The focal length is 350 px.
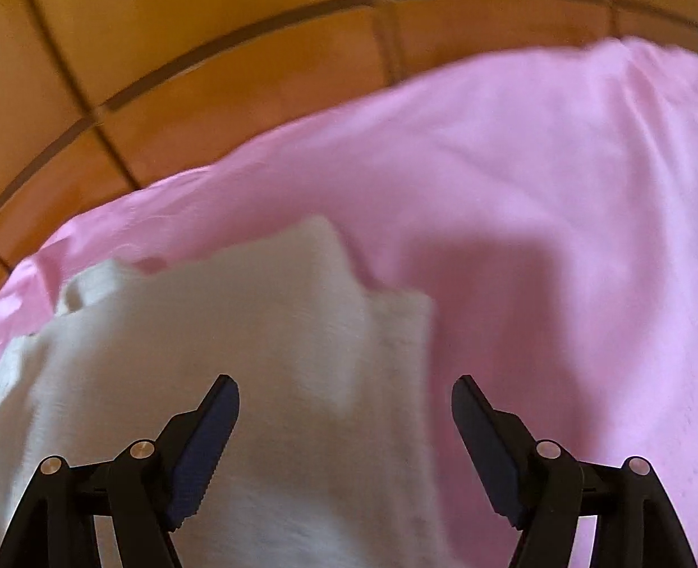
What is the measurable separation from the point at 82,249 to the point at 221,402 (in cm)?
43.1

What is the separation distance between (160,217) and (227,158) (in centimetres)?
11.1

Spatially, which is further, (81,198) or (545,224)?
(81,198)

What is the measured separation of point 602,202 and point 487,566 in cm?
25.6

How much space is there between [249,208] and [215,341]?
5.84 inches

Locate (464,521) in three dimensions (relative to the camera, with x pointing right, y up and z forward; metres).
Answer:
(0.054, -0.109, 0.126)

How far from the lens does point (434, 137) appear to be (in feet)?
0.95

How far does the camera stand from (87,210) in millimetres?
417

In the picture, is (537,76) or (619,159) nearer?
(619,159)

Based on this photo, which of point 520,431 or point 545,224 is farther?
point 545,224

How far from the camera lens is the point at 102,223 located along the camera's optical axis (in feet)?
1.27

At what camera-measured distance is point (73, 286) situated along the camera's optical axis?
9.71 inches

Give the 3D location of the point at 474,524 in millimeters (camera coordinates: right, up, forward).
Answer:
(58, -111, 124)

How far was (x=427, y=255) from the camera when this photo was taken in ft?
0.73

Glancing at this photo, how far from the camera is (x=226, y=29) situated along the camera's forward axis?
0.29 m

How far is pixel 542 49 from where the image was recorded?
1.091 ft

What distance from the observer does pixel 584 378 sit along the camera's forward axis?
0.15 meters
